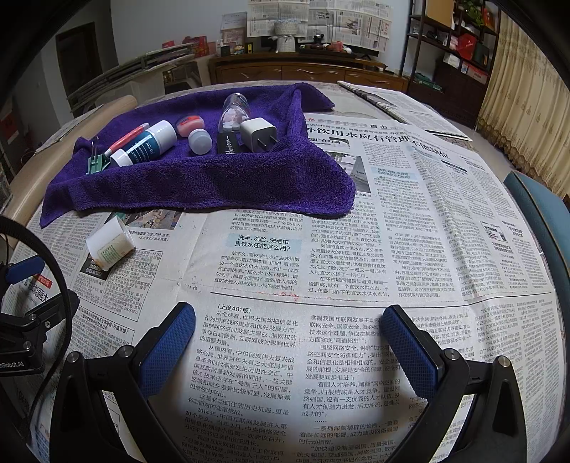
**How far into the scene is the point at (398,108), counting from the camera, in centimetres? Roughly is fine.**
about 32 centimetres

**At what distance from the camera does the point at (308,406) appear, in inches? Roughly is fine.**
about 3 inches

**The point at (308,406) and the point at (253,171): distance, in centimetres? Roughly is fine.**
about 14 centimetres

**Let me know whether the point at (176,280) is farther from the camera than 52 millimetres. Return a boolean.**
true

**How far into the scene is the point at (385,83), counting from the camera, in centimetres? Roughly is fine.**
about 148 centimetres

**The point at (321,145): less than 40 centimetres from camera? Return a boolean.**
true

